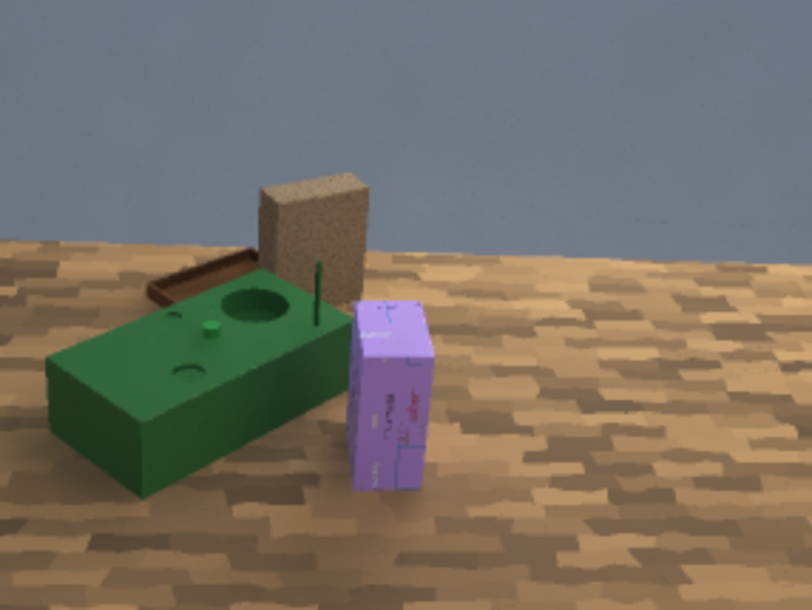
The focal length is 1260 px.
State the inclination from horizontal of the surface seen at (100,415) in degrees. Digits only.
89
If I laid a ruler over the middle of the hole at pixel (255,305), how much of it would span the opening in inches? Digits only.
2
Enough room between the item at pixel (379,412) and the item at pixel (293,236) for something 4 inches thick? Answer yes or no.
yes
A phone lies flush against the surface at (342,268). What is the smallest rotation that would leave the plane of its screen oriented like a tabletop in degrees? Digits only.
90
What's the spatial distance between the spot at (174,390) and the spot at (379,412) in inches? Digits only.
5
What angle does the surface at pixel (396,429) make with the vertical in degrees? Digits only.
0
